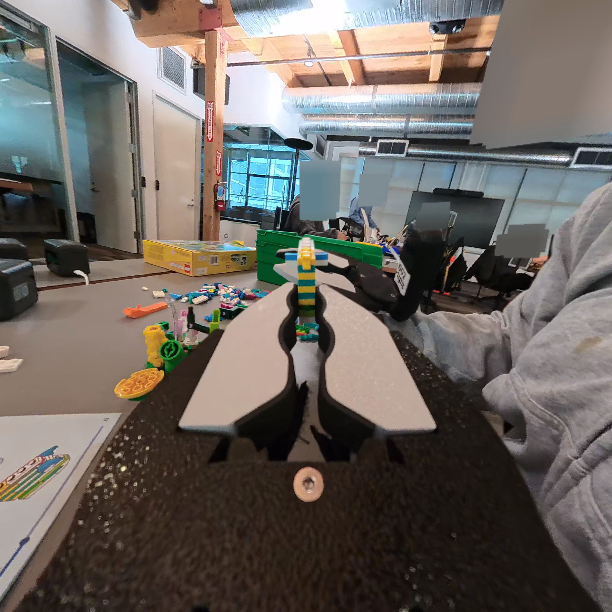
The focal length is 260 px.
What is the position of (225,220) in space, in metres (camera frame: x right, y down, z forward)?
(-1.482, -1.582, 4.728)

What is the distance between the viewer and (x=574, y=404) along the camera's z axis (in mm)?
164

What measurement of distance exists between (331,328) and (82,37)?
491.6cm

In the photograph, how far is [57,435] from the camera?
17.3 cm

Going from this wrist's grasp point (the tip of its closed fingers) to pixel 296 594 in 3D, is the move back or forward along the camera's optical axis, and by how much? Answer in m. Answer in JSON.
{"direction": "back", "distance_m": 0.106}

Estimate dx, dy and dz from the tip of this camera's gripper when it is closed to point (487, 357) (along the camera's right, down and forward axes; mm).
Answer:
(244, 79, 202)

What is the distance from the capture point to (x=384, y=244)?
2.556m

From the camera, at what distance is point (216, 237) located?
3832 millimetres

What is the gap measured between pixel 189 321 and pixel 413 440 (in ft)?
0.799

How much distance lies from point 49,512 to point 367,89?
17.641 ft

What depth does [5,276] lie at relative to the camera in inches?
11.54

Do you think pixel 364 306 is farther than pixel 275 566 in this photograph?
Yes

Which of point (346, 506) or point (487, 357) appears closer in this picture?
point (346, 506)

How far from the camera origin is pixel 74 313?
34.6 cm

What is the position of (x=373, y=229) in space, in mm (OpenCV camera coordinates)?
(807, -917, 3059)

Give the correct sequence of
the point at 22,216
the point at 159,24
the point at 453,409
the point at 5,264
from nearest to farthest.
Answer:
the point at 453,409 → the point at 5,264 → the point at 22,216 → the point at 159,24

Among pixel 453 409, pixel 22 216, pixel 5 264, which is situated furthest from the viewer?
pixel 22 216

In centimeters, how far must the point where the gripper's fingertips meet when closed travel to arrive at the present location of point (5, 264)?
40.7

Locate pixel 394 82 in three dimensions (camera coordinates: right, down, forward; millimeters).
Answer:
(1550, -3938, 4516)

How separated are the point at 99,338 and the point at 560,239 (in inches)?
20.00

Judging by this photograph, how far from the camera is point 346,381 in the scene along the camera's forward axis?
0.075 m

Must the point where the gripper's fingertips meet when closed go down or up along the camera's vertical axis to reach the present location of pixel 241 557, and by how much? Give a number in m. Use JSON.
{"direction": "down", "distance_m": 0.049}

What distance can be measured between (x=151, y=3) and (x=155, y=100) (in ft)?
3.373

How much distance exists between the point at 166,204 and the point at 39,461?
5193 mm

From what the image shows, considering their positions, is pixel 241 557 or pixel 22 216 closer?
pixel 241 557

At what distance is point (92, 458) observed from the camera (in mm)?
161

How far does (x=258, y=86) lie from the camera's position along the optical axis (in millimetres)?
4351
